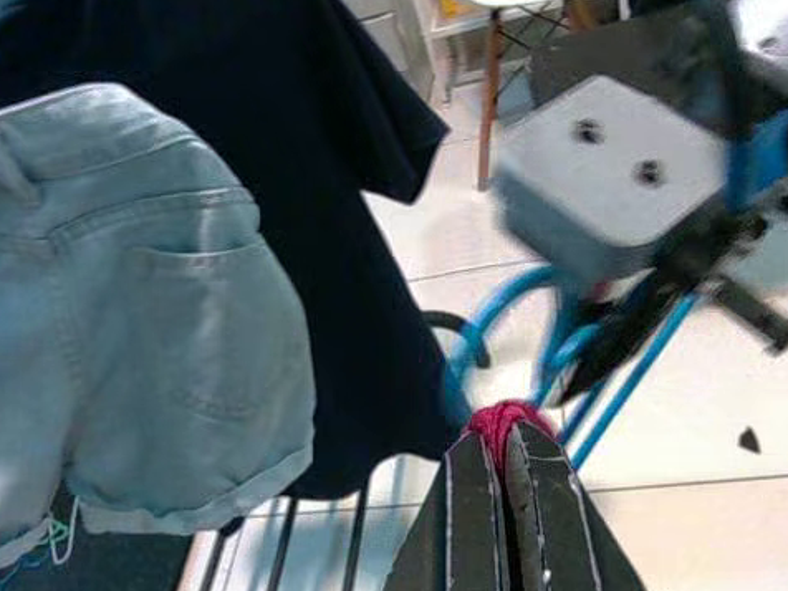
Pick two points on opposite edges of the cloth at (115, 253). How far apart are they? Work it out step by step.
True size: about 29.6 cm
Edge pixels: (115, 85), (115, 530)
Size in the image = 530 - 85 = 445 px
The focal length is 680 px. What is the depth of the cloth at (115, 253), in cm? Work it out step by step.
Depth = focal length * true size / size in the image = 680 * 29.6 / 445 = 45.2 cm
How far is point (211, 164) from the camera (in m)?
0.447
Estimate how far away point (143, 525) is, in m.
0.481
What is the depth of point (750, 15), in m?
0.227
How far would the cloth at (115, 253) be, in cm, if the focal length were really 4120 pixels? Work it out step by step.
Depth = focal length * true size / size in the image = 4120 * 29.6 / 445 = 274.0 cm
